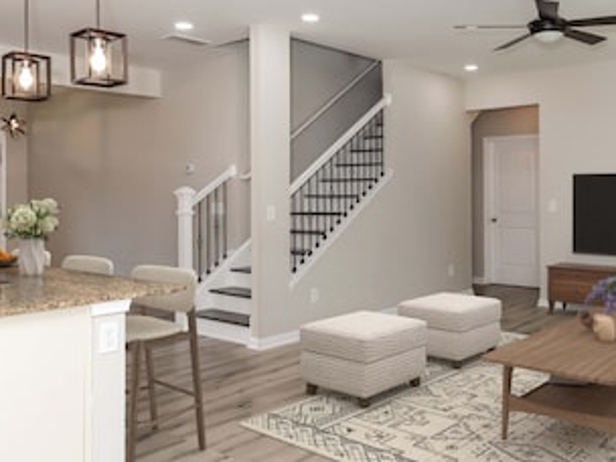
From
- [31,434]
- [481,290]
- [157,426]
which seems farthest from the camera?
[481,290]

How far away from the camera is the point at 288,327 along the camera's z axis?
236 inches

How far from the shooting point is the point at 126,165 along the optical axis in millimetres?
8411

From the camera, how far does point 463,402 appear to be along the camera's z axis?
4.08 m

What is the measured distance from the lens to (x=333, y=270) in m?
6.40

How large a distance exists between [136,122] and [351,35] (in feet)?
11.1

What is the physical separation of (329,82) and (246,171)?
1416mm

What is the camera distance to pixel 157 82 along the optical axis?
778cm

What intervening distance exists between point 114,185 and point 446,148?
4.16m

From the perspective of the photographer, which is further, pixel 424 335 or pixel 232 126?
pixel 232 126

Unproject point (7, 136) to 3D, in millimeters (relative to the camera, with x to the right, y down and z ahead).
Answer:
(-4126, -1351, 9857)

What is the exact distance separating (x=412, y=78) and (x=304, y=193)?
5.90 feet

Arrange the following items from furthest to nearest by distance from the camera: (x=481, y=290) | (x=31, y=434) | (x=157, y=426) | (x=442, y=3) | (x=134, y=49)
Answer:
(x=481, y=290) > (x=134, y=49) > (x=442, y=3) > (x=157, y=426) > (x=31, y=434)

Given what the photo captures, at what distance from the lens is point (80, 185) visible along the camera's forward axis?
911 centimetres

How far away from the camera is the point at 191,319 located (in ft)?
11.3

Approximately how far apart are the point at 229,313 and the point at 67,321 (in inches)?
147

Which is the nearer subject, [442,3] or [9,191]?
[442,3]

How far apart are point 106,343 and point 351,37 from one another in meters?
4.01

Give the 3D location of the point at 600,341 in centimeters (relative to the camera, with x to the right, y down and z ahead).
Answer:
(169, 64, 356)

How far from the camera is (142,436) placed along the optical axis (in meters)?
3.80

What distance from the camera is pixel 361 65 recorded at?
7615 millimetres

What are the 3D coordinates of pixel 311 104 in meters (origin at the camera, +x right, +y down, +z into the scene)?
(0.06, -1.40, 7.18)

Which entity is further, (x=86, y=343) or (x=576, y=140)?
(x=576, y=140)
